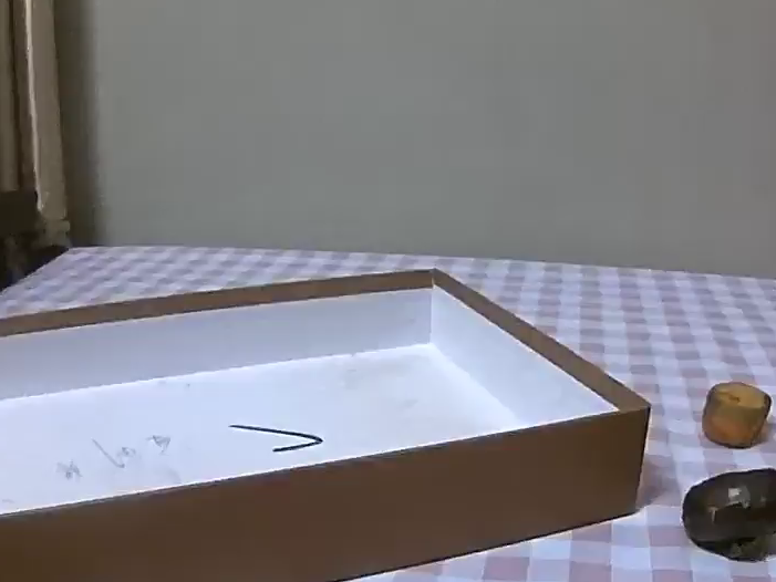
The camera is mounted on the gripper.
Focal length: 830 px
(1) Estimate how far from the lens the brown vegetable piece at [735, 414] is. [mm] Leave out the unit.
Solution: 358
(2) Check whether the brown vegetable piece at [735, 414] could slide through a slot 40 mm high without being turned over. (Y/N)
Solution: Y
